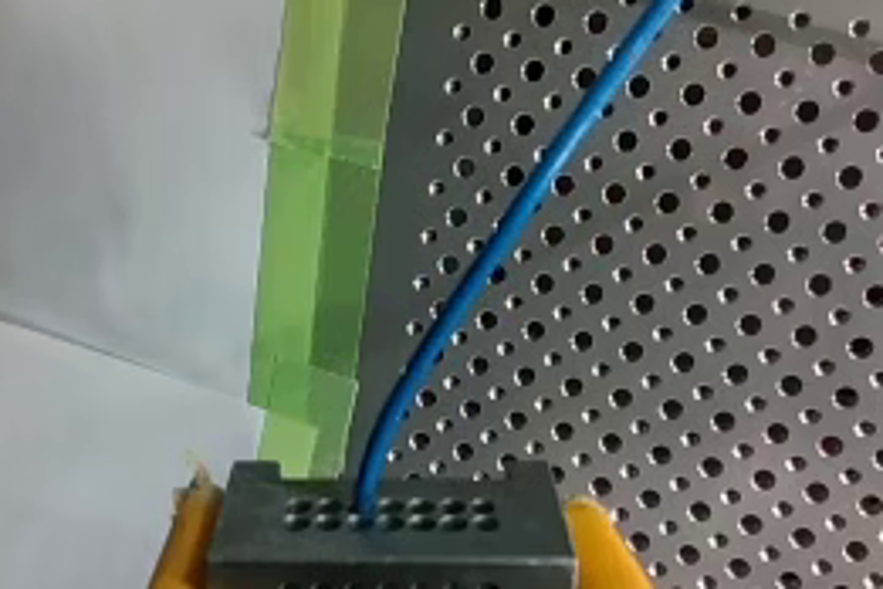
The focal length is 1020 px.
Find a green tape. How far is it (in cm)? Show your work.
Location: (299, 397)
Opposite edges: (269, 199), (373, 212)
Size in the image = sqrt((373 - 269)**2 + (212 - 199)**2) = 105 px
True size ~ 4.7 cm
Distance = focal length * true size / size in the image = 1020 * 4.7 / 105 = 45.7 cm
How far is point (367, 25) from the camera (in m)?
0.407
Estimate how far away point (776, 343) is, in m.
0.392
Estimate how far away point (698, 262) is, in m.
0.393
